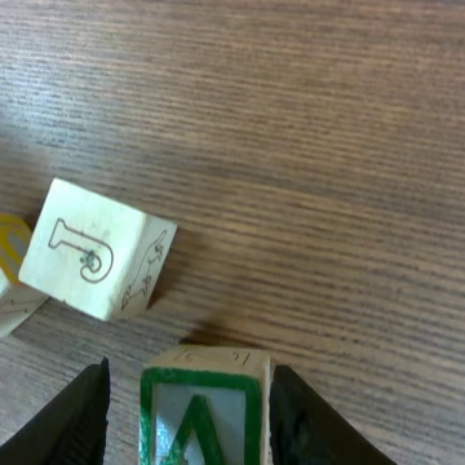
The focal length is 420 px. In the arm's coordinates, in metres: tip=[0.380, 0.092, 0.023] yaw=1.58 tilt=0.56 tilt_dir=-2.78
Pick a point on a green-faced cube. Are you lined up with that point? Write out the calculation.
Green-faced cube: pixel (203, 415)
Where the gripper would land: (188, 385)
Error right in the image ≈ 0.004 m
Error up in the image ≈ -0.005 m
Image right, in the arm's axes = (cos(yaw), sin(yaw)) = (cos(1.58), sin(1.58)) = (-0.009, 1.000)
Image up, in the arm's axes = (-sin(yaw), cos(yaw)) = (-1.000, -0.009)
Move = error right * image right + error up * image up = 0.004 * (-0.009, 1.000) + (-0.005) * (-1.000, -0.009) = (0.005, 0.004) m
Goal = tip + move = (0.380, 0.092) + (0.005, 0.004) = (0.385, 0.096) m
Distance to move = sqrt(0.005^2 + 0.004^2) = 0.006 m
Lined up (within 0.02 m)? 0.006 < 0.02, so yes
